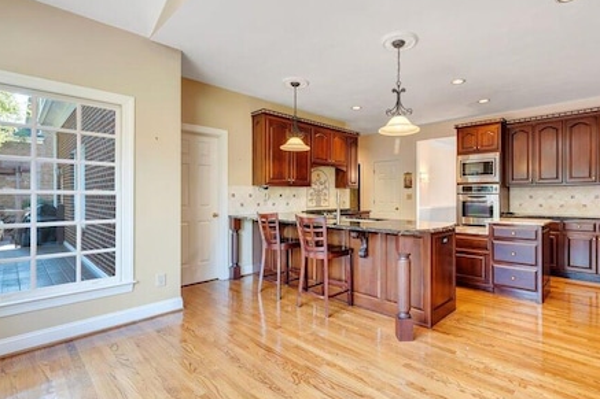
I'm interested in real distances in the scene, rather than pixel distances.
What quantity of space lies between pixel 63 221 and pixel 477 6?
12.3 ft

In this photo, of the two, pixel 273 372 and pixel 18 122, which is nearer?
pixel 273 372

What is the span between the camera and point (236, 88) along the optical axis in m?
4.73

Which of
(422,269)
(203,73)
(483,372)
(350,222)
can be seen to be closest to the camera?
(483,372)

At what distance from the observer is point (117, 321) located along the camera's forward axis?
318 centimetres

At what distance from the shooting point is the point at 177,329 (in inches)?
120

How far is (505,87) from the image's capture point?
4007 mm

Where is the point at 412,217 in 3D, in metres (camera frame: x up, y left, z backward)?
(-0.35, -2.26, -6.27)

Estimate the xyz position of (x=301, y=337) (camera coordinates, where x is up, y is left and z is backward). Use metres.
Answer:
(-1.14, -0.04, -2.73)

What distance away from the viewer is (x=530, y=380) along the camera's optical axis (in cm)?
193

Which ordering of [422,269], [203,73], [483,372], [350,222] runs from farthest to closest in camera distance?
1. [203,73]
2. [350,222]
3. [422,269]
4. [483,372]

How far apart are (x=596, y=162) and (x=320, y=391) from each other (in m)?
4.71

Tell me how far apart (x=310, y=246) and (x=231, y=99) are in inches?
104

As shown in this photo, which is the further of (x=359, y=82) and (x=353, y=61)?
(x=359, y=82)

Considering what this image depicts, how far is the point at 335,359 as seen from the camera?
2.35 m

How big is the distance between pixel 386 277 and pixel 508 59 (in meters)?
2.59

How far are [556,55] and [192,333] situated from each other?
4.36 meters

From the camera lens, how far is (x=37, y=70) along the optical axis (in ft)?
9.34

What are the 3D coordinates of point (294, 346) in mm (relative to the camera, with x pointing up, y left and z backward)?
(-1144, 18, -2590)

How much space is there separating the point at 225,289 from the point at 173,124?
6.75ft

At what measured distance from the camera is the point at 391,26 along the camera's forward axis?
2.75 meters

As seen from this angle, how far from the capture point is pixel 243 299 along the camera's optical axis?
381 centimetres

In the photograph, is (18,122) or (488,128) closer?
(18,122)
